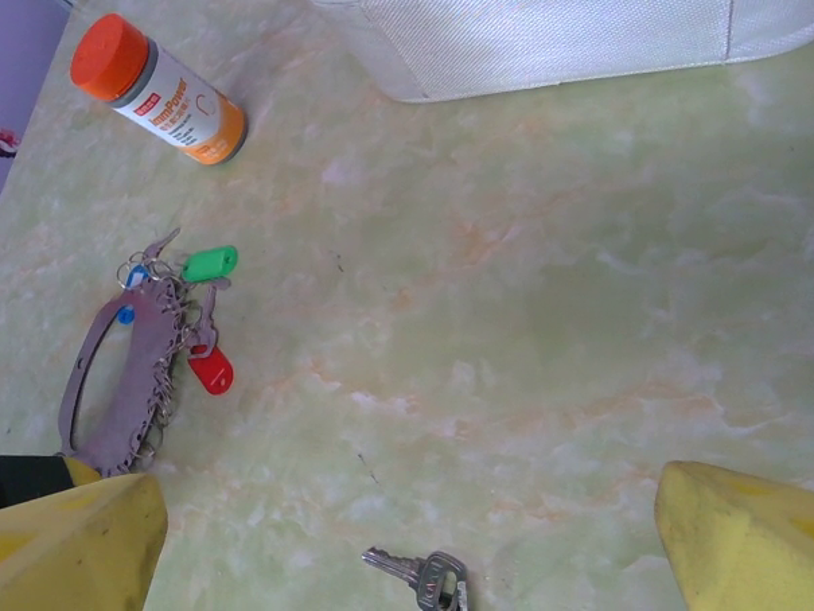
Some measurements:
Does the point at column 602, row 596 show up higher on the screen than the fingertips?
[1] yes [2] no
2
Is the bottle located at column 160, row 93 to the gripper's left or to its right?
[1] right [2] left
2
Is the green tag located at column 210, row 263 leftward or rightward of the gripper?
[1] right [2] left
2
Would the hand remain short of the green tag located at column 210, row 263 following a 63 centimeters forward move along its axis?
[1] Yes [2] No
2
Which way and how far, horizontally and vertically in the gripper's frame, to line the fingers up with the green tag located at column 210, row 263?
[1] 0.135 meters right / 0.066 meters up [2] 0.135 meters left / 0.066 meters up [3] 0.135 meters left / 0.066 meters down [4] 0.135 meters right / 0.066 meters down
3
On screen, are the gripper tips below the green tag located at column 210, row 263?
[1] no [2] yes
2
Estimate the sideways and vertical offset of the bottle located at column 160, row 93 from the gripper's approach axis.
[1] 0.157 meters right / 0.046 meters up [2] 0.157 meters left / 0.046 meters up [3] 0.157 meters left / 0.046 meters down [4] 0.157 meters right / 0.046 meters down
2
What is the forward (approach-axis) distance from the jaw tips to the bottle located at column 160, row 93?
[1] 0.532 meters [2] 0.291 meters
2
